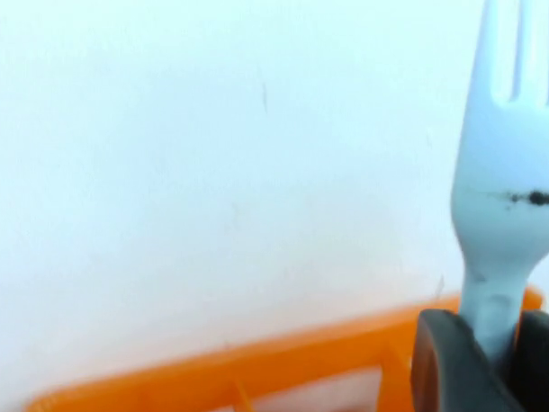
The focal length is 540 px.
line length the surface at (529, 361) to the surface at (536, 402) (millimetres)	8
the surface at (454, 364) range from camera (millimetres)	87
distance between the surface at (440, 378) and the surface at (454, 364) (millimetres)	4
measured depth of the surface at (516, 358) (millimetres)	109
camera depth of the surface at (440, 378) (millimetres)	85
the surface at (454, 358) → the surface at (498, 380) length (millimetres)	7
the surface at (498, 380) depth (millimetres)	84
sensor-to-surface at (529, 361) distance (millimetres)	104
